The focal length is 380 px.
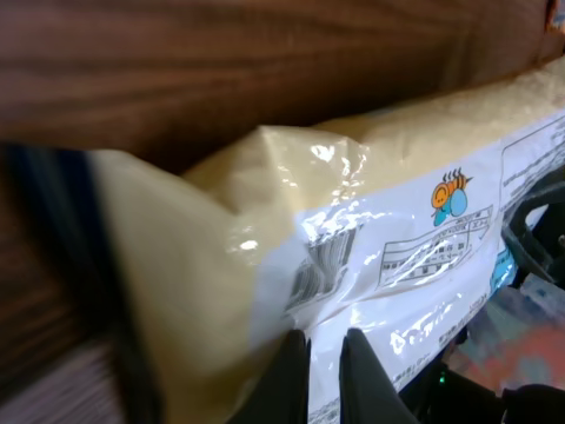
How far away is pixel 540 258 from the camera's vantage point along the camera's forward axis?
178mm

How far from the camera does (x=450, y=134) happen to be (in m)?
0.12

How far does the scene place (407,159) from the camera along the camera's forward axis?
103mm

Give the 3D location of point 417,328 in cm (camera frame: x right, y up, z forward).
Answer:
(4.9, -4.2, 13.4)

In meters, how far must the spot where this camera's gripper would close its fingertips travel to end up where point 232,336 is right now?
0.03

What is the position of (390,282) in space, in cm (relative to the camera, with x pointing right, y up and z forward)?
(3.3, -2.1, 11.4)

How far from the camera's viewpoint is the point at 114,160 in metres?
0.07

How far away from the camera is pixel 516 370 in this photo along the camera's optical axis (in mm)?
920

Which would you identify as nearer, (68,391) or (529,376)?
(68,391)

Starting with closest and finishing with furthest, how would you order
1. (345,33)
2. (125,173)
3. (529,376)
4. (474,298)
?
(125,173)
(345,33)
(474,298)
(529,376)

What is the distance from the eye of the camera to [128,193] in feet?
0.22

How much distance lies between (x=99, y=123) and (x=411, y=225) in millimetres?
83

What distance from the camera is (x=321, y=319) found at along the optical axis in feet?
0.32

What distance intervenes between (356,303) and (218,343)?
0.04 meters

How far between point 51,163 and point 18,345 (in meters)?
0.03

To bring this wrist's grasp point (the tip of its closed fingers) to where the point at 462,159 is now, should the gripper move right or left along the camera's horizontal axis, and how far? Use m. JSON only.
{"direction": "right", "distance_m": 0.049}

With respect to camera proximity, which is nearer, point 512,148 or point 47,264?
point 47,264

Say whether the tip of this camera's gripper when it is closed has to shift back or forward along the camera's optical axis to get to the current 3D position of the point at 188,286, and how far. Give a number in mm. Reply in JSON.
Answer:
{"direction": "back", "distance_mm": 21}

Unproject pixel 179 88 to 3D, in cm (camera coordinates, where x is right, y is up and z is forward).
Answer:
(-2.1, 2.5, 8.1)

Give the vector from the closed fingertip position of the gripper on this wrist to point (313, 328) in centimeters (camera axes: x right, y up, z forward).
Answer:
(0.0, 0.5, 0.1)

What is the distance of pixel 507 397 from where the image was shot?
355 millimetres

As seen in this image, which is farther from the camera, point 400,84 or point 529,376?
point 529,376

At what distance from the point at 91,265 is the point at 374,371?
0.06 m

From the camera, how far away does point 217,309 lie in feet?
0.25

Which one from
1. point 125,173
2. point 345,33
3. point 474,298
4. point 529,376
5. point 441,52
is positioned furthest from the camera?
point 529,376

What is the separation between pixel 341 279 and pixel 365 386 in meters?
0.04
